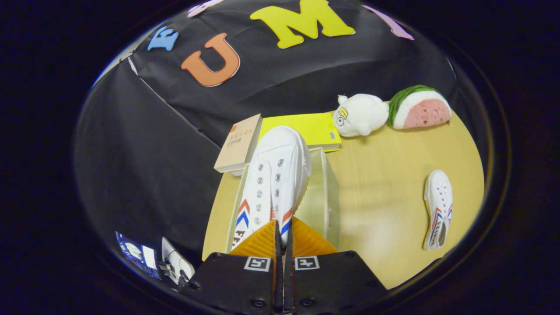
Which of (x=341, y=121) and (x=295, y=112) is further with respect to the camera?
(x=295, y=112)

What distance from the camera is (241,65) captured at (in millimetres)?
410

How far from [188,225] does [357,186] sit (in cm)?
92.9

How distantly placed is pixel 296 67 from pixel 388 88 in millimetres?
413

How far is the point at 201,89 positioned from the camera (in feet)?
1.616

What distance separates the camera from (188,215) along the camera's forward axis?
647 millimetres

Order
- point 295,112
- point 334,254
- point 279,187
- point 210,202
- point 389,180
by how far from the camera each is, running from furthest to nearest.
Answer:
1. point 210,202
2. point 295,112
3. point 389,180
4. point 279,187
5. point 334,254

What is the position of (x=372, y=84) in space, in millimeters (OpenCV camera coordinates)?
(369, -366, 411)

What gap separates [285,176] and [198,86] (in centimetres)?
67.2

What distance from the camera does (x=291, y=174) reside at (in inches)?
5.47

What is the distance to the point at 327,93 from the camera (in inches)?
19.75

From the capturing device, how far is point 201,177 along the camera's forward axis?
741mm

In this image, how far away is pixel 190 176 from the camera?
27.22 inches

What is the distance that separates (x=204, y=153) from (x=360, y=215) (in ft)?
2.789

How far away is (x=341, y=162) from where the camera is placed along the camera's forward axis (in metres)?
0.396

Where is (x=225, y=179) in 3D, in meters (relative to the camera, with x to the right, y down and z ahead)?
(-0.278, 0.098, 0.626)

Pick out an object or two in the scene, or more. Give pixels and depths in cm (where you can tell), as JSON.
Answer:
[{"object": "wooden table", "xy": [385, 175], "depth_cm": 30.1}, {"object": "watermelon-slice plush", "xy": [420, 107]}, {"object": "yellow book", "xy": [313, 127], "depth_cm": 44.7}, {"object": "white canvas shoe", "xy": [275, 175]}, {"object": "white plush toy", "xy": [361, 114], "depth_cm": 34.2}, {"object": "clear storage box", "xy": [325, 193]}]

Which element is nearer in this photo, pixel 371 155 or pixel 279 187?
pixel 279 187
